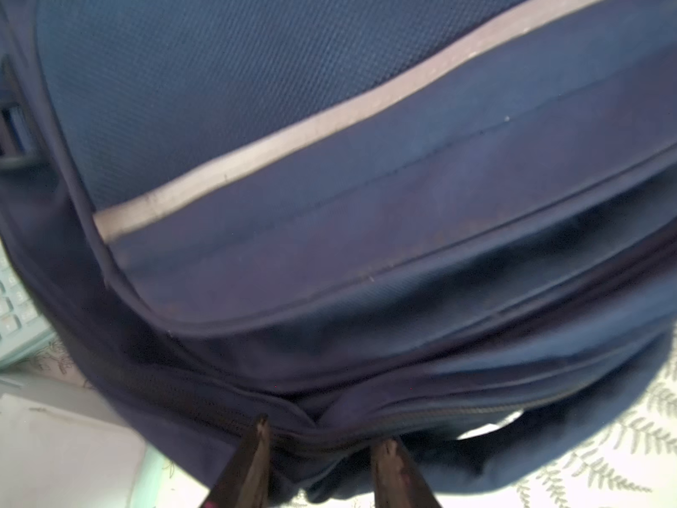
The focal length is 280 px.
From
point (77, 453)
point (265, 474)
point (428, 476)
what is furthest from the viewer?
point (77, 453)

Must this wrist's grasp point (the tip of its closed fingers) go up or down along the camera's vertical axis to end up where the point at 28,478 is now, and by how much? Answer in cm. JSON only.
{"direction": "down", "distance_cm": 5.3}

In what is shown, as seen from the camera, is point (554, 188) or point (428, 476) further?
point (428, 476)

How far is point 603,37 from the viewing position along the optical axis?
0.261 ft

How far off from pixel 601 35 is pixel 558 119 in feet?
0.07

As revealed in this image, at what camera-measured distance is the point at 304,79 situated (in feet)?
0.28

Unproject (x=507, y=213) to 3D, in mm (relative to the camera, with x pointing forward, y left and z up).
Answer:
(79, -45, 10)

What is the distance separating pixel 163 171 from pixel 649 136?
13.9 cm

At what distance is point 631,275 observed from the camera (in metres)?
0.08

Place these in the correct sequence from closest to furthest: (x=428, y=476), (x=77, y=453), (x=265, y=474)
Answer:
1. (x=265, y=474)
2. (x=428, y=476)
3. (x=77, y=453)

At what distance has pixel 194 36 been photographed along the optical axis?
0.296ft

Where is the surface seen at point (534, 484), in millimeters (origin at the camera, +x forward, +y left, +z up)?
(164, -113, -125)

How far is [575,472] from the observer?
16.6 centimetres

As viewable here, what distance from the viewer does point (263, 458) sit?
0.245 ft

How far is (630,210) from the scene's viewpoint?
3.24 inches

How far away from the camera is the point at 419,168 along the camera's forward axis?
0.08m

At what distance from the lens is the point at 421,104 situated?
0.08m

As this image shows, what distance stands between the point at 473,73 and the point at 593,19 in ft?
0.10

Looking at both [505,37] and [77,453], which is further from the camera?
[77,453]

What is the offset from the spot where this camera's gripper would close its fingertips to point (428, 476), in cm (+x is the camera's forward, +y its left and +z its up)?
(1.0, -3.9, -2.1)

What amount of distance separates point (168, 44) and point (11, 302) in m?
0.17

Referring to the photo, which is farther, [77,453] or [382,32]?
[77,453]

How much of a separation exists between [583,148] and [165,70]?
126mm

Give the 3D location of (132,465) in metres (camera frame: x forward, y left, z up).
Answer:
(0.135, 0.106, -0.101)

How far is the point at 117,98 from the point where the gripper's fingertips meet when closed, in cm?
12.5

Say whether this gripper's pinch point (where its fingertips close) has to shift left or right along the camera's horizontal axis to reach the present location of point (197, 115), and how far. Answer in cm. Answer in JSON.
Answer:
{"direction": "left", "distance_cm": 4.0}
